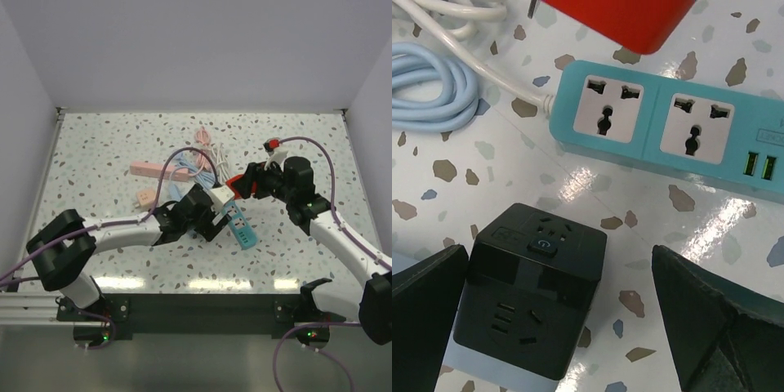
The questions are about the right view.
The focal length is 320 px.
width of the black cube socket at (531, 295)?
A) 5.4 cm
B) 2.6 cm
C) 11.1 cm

A

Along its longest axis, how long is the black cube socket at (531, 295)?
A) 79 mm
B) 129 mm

A

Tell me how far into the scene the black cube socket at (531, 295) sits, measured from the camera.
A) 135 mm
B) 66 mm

A

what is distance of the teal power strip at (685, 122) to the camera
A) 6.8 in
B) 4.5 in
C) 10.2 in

A

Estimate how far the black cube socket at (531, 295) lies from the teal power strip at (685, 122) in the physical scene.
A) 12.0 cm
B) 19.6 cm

A

